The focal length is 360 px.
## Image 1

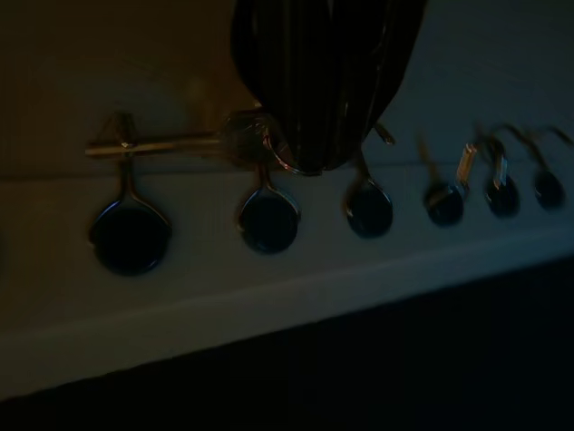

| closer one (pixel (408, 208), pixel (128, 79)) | pixel (128, 79) |
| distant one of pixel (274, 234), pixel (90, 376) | pixel (274, 234) |
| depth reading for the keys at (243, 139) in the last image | 109 mm |
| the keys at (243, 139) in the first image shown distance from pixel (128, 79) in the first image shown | 36 mm |
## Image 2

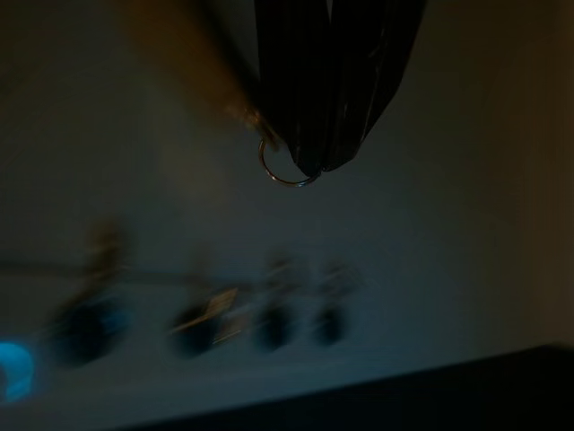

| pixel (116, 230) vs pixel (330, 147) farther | pixel (116, 230) |
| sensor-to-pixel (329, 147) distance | 90 mm |
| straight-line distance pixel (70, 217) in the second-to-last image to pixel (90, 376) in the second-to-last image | 46 mm |
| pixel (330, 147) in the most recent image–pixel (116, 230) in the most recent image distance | 79 mm |
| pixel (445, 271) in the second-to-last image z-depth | 144 mm |
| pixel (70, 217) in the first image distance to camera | 98 mm |
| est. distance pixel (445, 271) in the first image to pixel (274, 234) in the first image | 73 mm |
